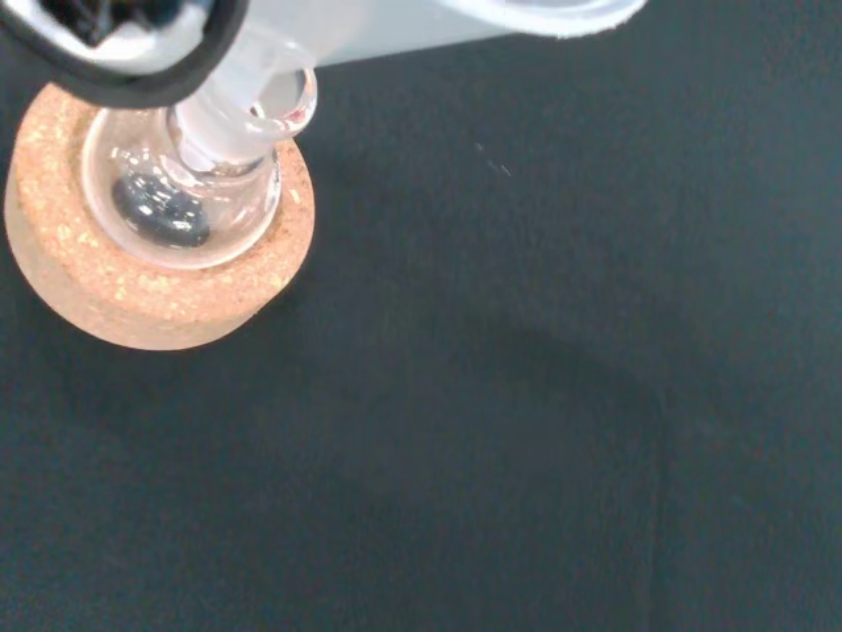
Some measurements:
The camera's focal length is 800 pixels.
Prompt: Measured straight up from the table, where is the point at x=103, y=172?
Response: 3.4 centimetres.

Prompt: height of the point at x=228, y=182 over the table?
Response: 5.2 centimetres.

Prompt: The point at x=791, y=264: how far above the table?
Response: 0.0 centimetres.

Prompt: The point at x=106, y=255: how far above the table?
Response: 3.3 centimetres.

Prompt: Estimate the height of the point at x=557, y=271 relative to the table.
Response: 0.0 centimetres.

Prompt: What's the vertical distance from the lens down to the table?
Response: 22.7 centimetres.

